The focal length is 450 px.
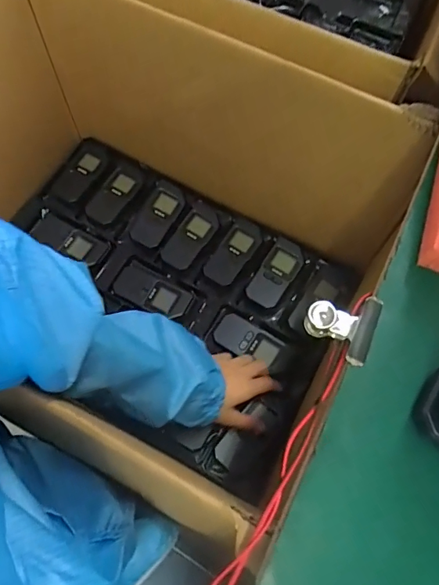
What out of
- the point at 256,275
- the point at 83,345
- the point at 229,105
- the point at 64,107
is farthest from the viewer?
the point at 256,275

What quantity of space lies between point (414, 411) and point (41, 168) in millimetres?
542

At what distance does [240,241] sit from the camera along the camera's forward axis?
27.24 inches

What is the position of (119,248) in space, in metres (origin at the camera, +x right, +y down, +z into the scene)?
(-0.153, -0.068, 0.691)

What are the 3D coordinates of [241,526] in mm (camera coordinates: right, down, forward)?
(15, 160, 308)

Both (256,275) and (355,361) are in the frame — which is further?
(256,275)

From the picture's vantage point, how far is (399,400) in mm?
295

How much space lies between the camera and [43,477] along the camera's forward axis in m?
0.397

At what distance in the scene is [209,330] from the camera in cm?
64.3

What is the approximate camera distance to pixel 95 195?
0.708 meters

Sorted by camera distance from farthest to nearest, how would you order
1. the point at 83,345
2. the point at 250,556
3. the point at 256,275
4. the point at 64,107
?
the point at 256,275
the point at 64,107
the point at 83,345
the point at 250,556

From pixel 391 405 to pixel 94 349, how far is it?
0.234 meters

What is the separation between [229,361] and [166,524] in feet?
0.672

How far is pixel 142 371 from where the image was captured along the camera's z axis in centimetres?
41.9

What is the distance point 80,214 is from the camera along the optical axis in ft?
2.277

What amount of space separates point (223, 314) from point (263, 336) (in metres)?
0.068

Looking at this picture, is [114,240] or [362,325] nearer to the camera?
[362,325]

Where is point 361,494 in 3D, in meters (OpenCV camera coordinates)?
(0.092, 0.131, 0.291)

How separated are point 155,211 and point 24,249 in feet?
1.391

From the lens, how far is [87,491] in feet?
1.307

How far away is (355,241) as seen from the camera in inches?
25.34

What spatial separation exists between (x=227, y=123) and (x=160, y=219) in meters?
0.177

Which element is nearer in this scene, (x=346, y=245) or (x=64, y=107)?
(x=64, y=107)
